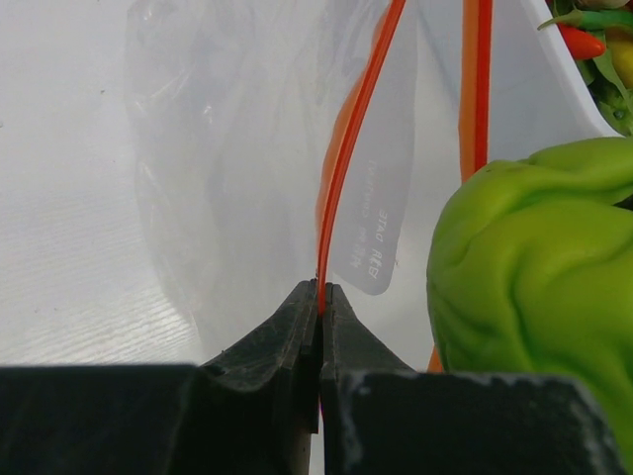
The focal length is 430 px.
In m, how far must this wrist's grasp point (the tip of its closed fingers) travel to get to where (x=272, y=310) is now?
0.201

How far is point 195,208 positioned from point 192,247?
0.033 m

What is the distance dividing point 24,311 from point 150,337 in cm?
8.4

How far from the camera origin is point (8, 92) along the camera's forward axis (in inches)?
13.30

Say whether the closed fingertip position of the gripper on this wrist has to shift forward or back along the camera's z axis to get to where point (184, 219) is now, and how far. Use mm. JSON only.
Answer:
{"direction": "forward", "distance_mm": 196}

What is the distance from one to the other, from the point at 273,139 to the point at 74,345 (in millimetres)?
223

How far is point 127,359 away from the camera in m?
0.306

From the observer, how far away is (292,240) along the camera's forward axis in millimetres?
363

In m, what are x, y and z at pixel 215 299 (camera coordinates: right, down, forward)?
(-0.078, 0.048, 0.334)

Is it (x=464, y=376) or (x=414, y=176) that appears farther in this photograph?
(x=414, y=176)

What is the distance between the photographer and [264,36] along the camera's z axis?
414 millimetres

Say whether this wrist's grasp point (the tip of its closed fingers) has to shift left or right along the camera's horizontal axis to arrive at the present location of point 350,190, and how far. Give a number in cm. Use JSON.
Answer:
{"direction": "right", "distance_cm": 2.9}

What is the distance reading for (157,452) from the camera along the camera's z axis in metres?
0.031

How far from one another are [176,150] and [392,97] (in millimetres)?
216

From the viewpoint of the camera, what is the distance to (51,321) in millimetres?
301

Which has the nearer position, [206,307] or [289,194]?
[206,307]

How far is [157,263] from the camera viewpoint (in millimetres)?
330

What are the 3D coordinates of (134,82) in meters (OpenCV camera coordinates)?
(-0.152, -0.130, 0.367)

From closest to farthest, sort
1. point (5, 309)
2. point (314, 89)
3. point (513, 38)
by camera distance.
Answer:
point (5, 309) < point (513, 38) < point (314, 89)

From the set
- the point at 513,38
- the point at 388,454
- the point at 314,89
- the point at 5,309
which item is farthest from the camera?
the point at 314,89

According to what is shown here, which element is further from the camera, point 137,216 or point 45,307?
point 137,216

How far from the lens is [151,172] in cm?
34.9

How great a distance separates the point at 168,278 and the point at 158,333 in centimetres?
4.1

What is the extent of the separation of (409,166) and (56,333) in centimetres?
32.2

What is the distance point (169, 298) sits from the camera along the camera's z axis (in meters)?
0.326

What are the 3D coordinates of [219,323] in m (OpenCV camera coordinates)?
(-0.074, 0.065, 0.329)

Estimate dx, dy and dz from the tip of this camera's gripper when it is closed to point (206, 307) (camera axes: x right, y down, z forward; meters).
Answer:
(-0.086, 0.035, 0.181)
